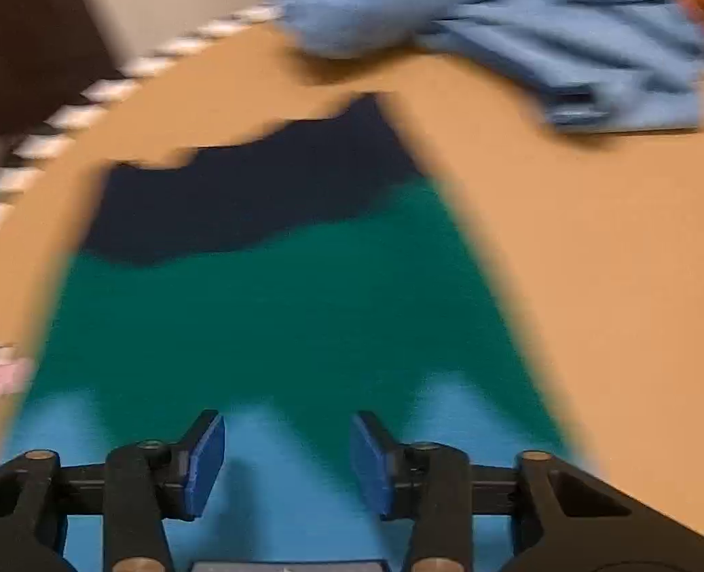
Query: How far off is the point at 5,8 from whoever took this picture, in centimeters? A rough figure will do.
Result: 133
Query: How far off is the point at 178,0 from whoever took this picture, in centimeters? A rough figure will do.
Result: 100
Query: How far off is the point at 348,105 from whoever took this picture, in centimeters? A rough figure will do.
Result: 35
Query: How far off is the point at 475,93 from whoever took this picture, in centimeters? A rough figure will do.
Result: 35
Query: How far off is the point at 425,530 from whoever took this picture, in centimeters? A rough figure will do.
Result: 7
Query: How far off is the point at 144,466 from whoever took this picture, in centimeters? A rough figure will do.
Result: 8
